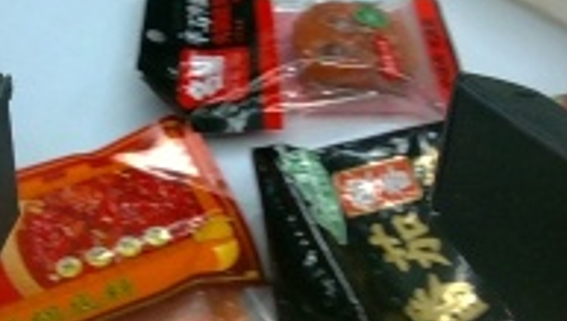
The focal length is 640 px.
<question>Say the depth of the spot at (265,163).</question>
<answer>Roughly 23.8 cm.</answer>
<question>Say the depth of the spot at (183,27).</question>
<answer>Roughly 31.4 cm.</answer>
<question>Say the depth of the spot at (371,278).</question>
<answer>Roughly 22.2 cm.</answer>
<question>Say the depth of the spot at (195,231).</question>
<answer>Roughly 23.9 cm.</answer>
